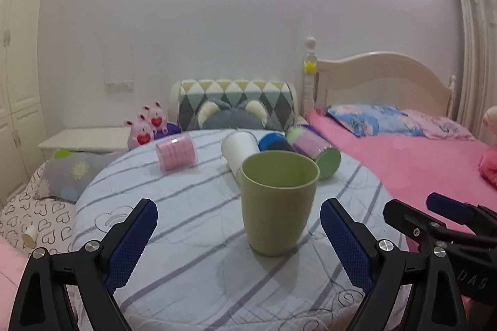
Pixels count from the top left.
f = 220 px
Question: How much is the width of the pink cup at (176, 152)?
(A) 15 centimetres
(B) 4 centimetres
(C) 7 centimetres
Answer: (C) 7 centimetres

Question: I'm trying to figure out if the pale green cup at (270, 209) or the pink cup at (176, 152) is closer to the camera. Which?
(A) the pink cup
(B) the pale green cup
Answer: (B) the pale green cup

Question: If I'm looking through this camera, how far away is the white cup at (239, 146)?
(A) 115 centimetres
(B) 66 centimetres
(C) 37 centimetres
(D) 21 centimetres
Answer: (C) 37 centimetres

